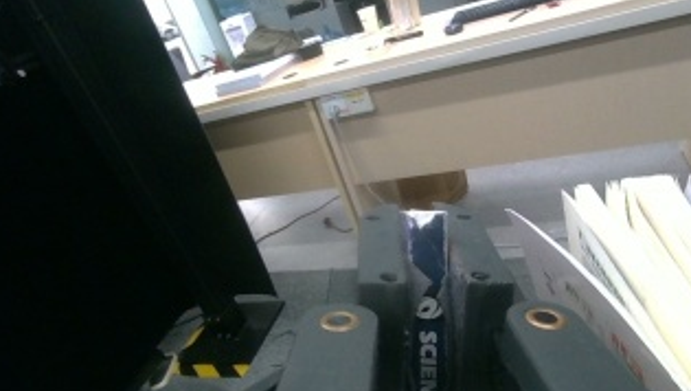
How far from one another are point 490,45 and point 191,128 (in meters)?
0.865

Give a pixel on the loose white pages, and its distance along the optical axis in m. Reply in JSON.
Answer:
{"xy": [663, 277], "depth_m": 0.158}

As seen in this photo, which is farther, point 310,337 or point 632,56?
point 632,56

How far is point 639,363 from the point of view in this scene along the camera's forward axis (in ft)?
0.489

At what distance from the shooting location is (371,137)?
159.3 centimetres

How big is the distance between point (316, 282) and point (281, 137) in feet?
1.849

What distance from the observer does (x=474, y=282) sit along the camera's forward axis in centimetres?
7.5

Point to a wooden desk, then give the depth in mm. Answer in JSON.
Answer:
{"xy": [564, 113], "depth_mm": 1347}

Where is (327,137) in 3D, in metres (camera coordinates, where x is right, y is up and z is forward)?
(-0.057, 0.196, 1.626)

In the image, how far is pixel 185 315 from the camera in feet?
5.715

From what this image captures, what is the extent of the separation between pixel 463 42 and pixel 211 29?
3.869 m

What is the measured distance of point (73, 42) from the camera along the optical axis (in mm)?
1268

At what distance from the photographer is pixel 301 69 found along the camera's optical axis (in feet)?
5.571

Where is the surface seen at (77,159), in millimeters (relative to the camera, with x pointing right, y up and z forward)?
(-766, 103, 1407)

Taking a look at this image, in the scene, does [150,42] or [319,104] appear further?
[319,104]

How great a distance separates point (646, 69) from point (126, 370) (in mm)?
1737

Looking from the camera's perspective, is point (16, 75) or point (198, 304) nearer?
point (16, 75)

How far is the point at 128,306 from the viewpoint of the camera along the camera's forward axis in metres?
1.526

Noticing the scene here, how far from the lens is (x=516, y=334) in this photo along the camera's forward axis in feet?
0.215
